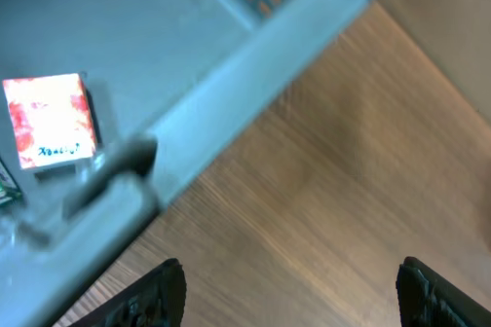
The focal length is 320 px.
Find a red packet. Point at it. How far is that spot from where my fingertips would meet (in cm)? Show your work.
Where the fingertips would meet: pixel (289, 275), depth ≈ 9.5 cm
Red packet: pixel (49, 107), depth ≈ 27.1 cm
Forward = object depth - fingertip depth = 27.1 - 9.5 = 17.6 cm
Right of the fingertips ≈ -21.0 cm
Down from the fingertips ≈ -8.2 cm
Straight-line distance = √(forward² + right² + down²) = √(17.6² + (-21.0)² + (-8.2)²) = 28.6 cm
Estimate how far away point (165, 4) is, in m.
0.333
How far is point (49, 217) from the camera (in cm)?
26.5
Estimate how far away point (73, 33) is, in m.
0.293
